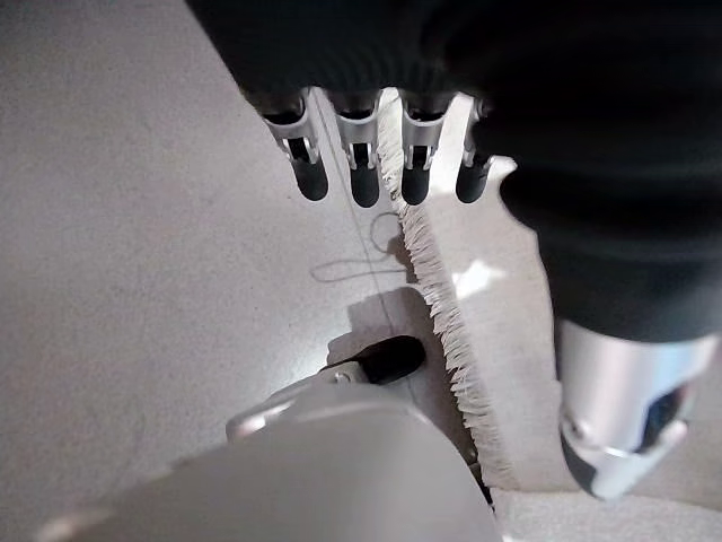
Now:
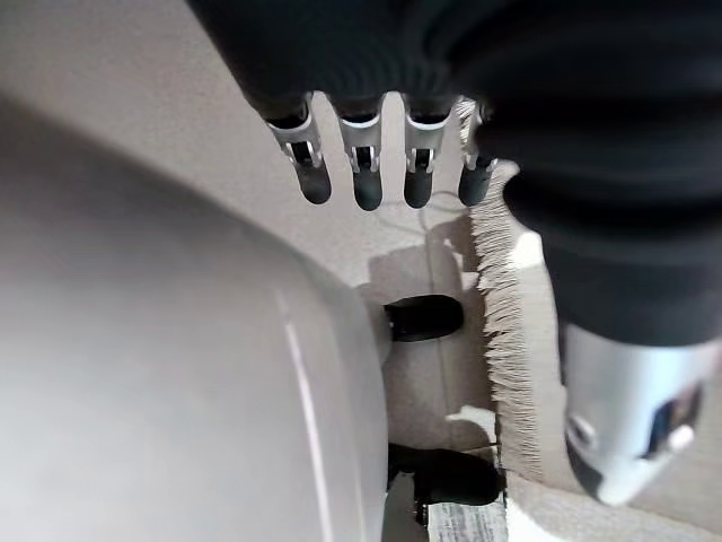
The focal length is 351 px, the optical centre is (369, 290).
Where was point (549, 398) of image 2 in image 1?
[509, 416]
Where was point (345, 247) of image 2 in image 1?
[305, 309]
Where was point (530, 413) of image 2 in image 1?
[497, 433]
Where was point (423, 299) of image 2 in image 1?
[387, 344]
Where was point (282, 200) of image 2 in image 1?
[237, 275]
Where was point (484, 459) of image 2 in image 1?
hidden
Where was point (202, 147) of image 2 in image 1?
[147, 238]
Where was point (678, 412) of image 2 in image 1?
on the gripper
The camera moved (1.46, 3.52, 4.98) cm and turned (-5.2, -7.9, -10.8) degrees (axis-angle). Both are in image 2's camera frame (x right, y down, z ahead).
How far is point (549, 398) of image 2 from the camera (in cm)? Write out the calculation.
Same point in image 1: (509, 416)
Lens distortion: small
With the camera's turn undone = (509, 416) rotated by (5.2, 7.9, 10.8) degrees = (538, 417)
Disparity in y = 417 − 398 = 19 px
Pixels from centre = 417 − 290 = 127 px
Depth = (focal length × move down − pixels from centre × move ahead) ÷ disparity = (351 × 3.52 − 127 × 4.98) ÷ 19 = (1235.52 − 632.46) ÷ 19 = 603.06 ÷ 19 = 31.7 cm
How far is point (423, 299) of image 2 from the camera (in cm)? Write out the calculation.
Same point in image 1: (387, 344)
Lens distortion: small
With the camera's turn undone = (387, 344) rotated by (5.2, 7.9, 10.8) degrees = (428, 319)
Disparity in y = 319 − 299 = 20 px
Pixels from centre = 319 − 290 = 29 px
Depth = (focal length × move down − pixels from centre × move ahead) ÷ disparity = (351 × 3.52 − 29 × 4.98) ÷ 20 = (1235.52 − 144.42) ÷ 20 = 1091.1 ÷ 20 = 54.6 cm
